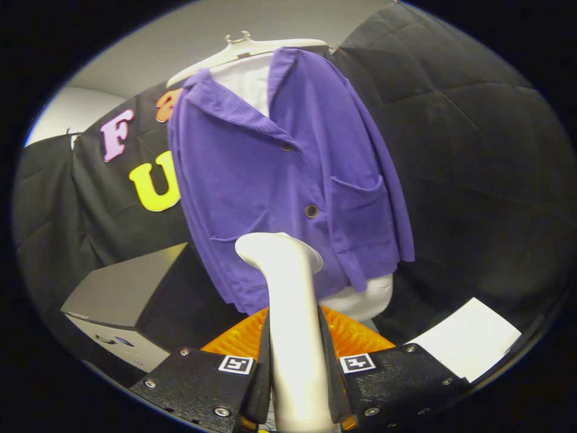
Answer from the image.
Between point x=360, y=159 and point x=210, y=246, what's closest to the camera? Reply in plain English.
Of point x=360, y=159 and point x=210, y=246, nearest the camera position is point x=360, y=159.
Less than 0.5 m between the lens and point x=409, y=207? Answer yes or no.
no
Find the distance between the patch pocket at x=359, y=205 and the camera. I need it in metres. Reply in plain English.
Looking through the camera, the patch pocket at x=359, y=205 is about 0.298 m away.
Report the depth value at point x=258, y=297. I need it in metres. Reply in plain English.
From the viewpoint of this photo, point x=258, y=297 is 0.359 m away.
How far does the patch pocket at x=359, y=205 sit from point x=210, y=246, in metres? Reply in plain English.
The patch pocket at x=359, y=205 lies at a distance from point x=210, y=246 of about 0.279 m.
